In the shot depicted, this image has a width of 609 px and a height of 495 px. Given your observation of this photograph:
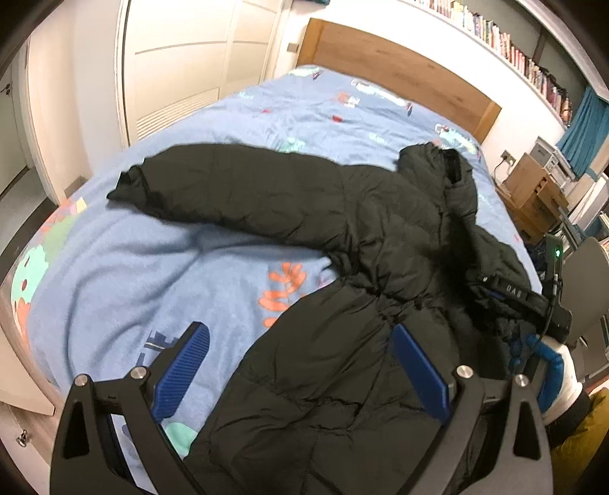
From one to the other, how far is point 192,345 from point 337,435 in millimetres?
174

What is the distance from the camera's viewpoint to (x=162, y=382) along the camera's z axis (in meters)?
0.062

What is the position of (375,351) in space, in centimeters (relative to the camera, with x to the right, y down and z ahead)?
(8.1, 10.5, 23.6)

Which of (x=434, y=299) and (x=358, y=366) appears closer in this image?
(x=358, y=366)

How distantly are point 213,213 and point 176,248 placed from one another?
0.238 ft

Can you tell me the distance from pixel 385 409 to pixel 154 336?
10.33 inches

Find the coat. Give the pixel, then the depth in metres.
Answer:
(342,342), 0.231 metres

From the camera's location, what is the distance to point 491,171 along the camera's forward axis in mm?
1421

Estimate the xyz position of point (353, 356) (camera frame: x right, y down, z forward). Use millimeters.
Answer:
(56, 107, 233)

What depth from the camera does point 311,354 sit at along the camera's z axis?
0.712 feet

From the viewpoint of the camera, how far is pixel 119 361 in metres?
0.188

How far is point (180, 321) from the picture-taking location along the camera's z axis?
247 mm

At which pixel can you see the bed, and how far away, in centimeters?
(152, 274), 25.3 centimeters

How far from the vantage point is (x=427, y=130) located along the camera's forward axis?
1.030 m

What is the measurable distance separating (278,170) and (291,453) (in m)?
0.378

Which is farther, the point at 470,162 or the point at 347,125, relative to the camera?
the point at 470,162

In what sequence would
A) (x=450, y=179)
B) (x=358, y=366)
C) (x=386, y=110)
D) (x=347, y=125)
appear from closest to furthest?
(x=358, y=366) < (x=450, y=179) < (x=347, y=125) < (x=386, y=110)

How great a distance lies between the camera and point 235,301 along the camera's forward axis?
0.921ft

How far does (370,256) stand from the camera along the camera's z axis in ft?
0.953
